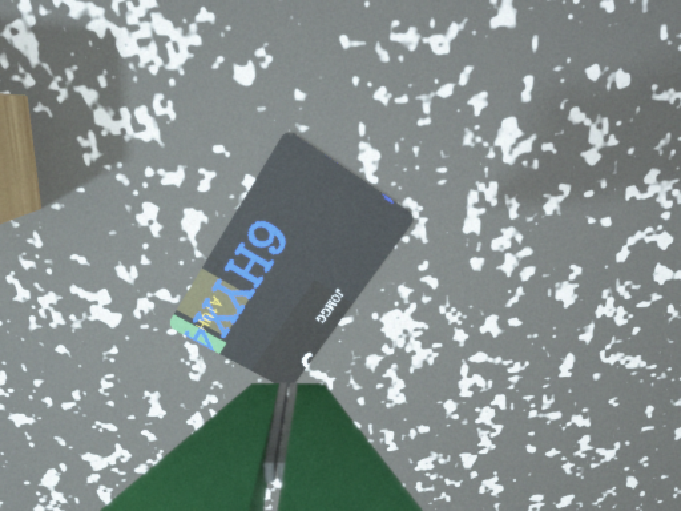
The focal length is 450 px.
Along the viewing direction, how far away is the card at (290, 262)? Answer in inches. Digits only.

6.4

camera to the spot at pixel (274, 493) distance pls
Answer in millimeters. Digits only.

199

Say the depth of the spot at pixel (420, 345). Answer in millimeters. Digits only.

177

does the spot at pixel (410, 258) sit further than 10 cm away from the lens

Yes

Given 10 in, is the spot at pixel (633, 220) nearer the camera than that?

Yes

